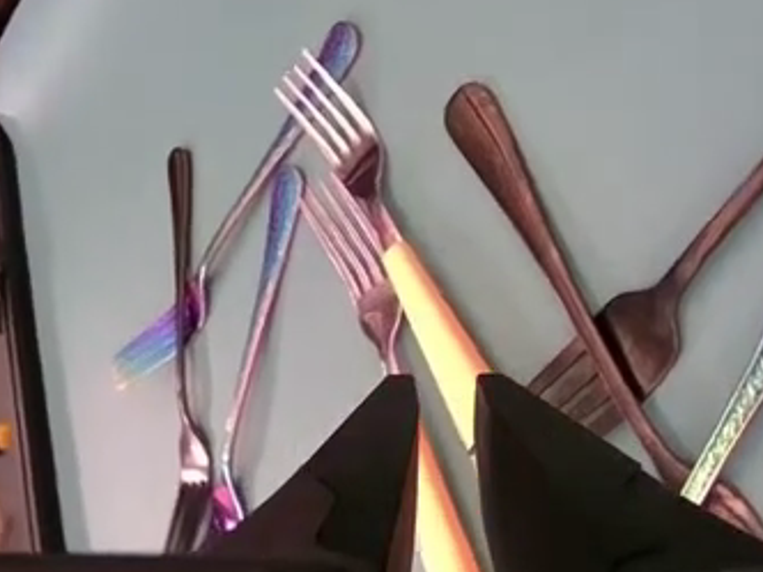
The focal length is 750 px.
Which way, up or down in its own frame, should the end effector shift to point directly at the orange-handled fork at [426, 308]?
Down
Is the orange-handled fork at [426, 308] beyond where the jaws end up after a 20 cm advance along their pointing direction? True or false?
False
